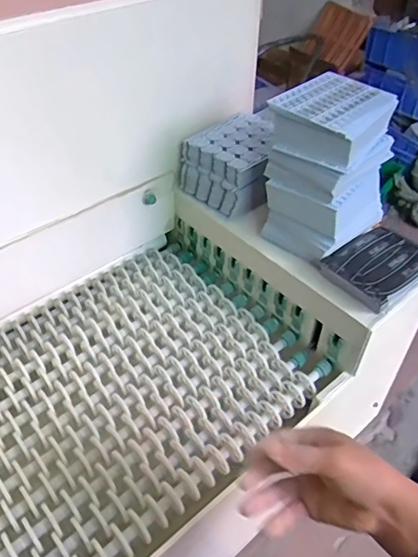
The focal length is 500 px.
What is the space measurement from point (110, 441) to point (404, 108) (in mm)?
1813

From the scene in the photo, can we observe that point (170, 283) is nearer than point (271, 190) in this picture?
No

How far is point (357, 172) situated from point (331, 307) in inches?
8.39

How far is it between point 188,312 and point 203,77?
369mm

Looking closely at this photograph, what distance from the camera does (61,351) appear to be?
0.730 m

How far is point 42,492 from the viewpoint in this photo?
58.4 cm

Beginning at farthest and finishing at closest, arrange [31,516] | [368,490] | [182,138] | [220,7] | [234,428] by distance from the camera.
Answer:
[182,138] → [220,7] → [234,428] → [31,516] → [368,490]

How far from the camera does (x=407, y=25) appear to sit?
1.843 metres

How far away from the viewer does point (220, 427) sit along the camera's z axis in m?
0.652

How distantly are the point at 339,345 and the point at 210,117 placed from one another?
0.418 metres

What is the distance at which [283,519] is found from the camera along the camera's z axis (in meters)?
0.430

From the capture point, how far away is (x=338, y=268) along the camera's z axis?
26.50 inches

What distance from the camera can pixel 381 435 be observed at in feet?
5.068

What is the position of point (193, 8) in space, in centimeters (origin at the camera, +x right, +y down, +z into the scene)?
(-2.2, -38.8, 70.4)

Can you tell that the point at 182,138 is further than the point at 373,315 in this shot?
Yes

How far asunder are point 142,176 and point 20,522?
0.501m

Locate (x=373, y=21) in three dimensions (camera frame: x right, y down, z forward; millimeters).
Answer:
(699, -1093, 2086)

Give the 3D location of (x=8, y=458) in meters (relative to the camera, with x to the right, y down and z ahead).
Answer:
(-0.245, 0.220, 0.614)

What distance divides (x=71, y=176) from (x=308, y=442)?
0.515 meters

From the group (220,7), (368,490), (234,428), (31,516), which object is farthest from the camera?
(220,7)

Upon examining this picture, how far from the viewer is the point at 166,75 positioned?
0.734 m

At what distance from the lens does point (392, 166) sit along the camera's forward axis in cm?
205.3
